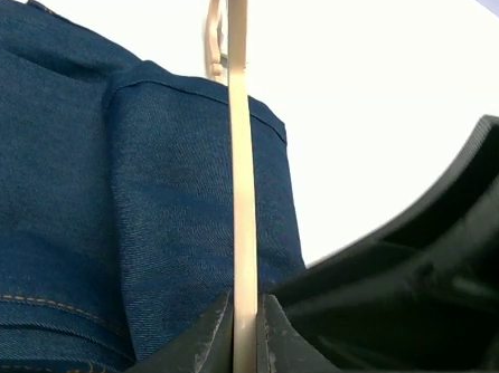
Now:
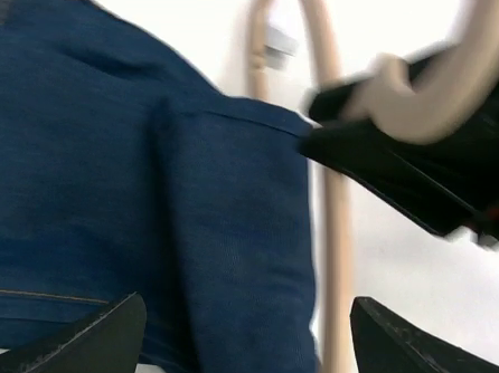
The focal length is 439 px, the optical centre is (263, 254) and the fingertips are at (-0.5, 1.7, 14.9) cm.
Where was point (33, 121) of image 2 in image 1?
out of view
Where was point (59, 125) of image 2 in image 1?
[6, 124]
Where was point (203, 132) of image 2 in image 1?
[146, 100]
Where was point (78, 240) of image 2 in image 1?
[27, 244]
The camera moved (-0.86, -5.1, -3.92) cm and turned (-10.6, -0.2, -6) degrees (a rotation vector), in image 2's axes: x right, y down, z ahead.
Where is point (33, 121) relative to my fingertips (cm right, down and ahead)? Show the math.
Match in image 1: out of view, so can't triangulate
Depth by eye ≈ 24.9 cm
Right of the camera ≈ -13.3 cm
Down from the camera ≈ -7.7 cm
From the fingertips = (right, down, depth) - fingertips = (-13.3, -7.7, 24.9) - (-0.5, 1.7, 14.9) = (-12.8, -9.4, 10.0) cm
Between the fingers? no
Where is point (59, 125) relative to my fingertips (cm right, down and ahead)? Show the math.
Match in image 1: (6, 124)
Lens distortion: small
With the camera's turn undone = (6, 124) rotated by (10.6, 0.2, 6) degrees = (7, 1)
Shift in y = 1 - 125 = -124 px
Pixels from centre = 1 - 254 = -253 px
Depth = (focal length · move down - pixels from centre · move ahead) / shift = (439 · (-5.1) - (-253) · (-3.92)) / (-124) = (-2238.9 - 991.76) / (-124) = -3230.66 / (-124) = 26.1 cm
Right of the camera = (x - centre x) · depth / focal length = (59 - 263) · 26.1 / 439 = -12.1 cm
Down from the camera = (y - centre y) · depth / focal length = (125 - 254) · 26.1 / 439 = -7.7 cm
From the fingertips = (right, down, depth) - fingertips = (-12.1, -7.7, 26.1) - (-0.5, 1.7, 14.9) = (-11.6, -9.4, 11.2) cm
Between the fingers? no
